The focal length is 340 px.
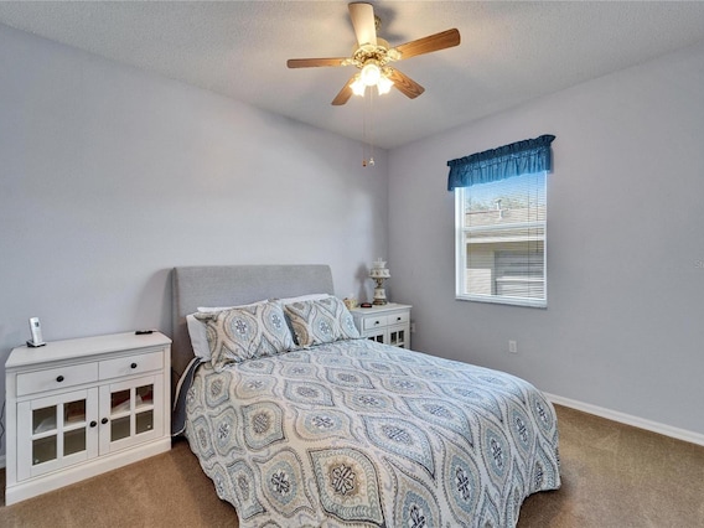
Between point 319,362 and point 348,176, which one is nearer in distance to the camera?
point 319,362

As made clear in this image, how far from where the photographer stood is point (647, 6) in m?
2.00

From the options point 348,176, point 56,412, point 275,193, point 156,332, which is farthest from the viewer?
point 348,176

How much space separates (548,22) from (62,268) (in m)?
3.43

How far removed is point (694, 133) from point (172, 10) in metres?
3.44

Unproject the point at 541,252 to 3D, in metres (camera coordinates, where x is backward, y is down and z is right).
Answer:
(-3.18, -0.11, 1.71)

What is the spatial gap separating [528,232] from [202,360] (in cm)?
299

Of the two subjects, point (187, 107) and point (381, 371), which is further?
point (187, 107)

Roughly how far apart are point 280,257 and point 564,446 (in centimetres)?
268

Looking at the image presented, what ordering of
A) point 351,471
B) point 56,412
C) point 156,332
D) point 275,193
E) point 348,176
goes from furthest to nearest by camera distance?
point 348,176, point 275,193, point 156,332, point 56,412, point 351,471

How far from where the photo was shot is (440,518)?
122cm

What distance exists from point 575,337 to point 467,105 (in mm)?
2249

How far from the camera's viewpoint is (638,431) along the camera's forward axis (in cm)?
257

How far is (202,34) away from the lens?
2.15 m

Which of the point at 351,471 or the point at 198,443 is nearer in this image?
the point at 351,471

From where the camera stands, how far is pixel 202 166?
2.83m

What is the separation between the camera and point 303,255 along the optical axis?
11.5 ft

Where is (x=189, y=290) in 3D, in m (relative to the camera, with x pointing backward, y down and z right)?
(-2.61, 0.20, -1.26)

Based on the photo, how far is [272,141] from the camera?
3.25 meters

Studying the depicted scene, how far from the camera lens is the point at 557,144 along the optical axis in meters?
3.02

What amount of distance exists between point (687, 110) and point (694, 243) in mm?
913

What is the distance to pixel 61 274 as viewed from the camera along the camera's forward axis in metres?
2.20

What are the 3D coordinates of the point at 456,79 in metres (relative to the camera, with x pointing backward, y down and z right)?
(-2.75, -1.46, 0.82)
